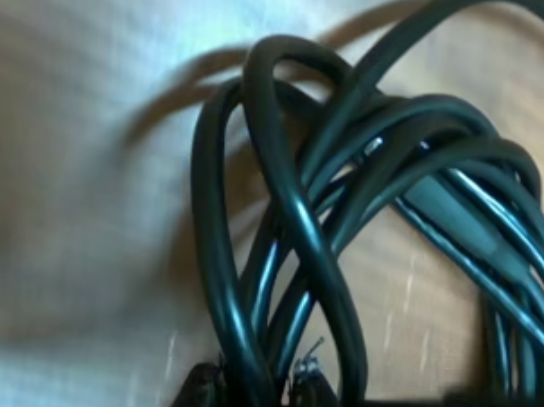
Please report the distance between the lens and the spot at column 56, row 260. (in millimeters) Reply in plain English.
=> The spot at column 56, row 260 appears at a camera distance of 115 millimeters.
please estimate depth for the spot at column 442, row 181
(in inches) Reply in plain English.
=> In camera coordinates, the spot at column 442, row 181 has a depth of 5.2 inches.
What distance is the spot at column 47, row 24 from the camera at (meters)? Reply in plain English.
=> The distance from the camera to the spot at column 47, row 24 is 0.108 meters.
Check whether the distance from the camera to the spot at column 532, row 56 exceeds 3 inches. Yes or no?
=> yes
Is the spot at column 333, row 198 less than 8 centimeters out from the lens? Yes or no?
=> no
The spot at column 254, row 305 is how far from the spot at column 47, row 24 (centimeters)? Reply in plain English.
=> distance from the spot at column 47, row 24 to the spot at column 254, row 305 is roughly 6.5 centimeters
